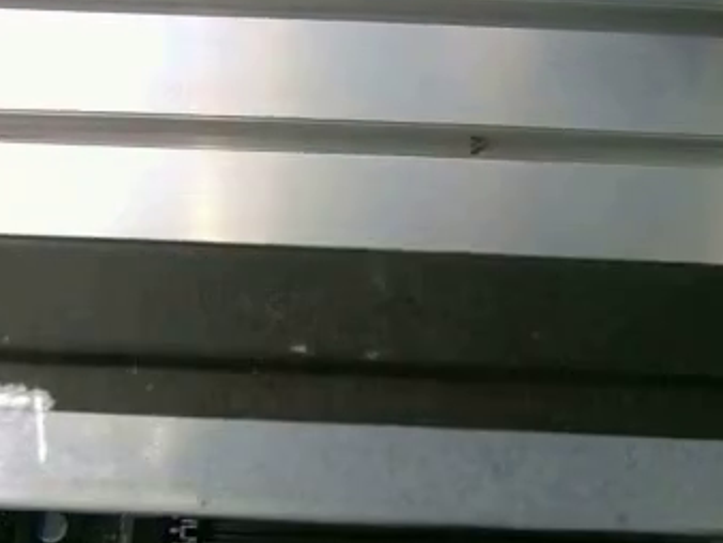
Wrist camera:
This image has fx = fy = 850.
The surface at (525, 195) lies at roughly 241 mm from the camera.
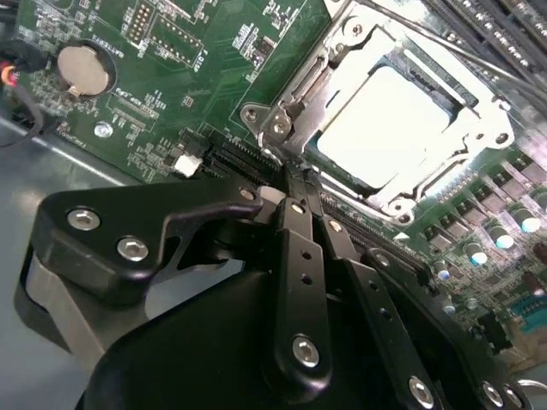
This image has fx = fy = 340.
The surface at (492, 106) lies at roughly 138 mm from the camera.
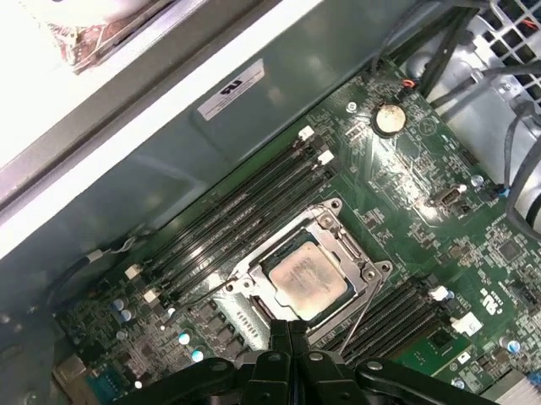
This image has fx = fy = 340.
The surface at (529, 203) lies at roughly 240 mm from the camera.
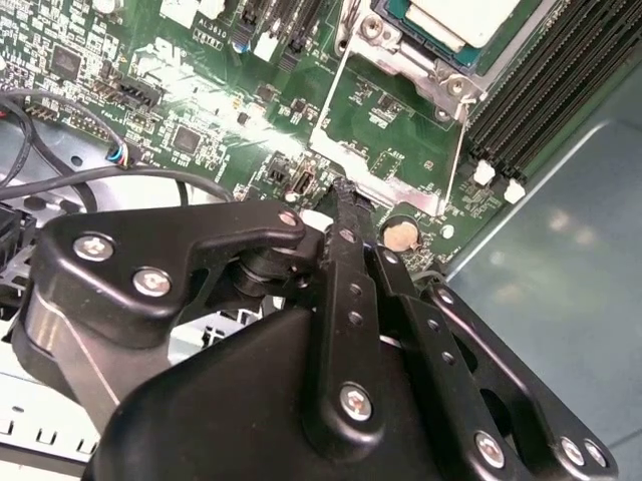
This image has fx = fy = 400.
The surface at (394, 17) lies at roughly 161 mm from the camera.
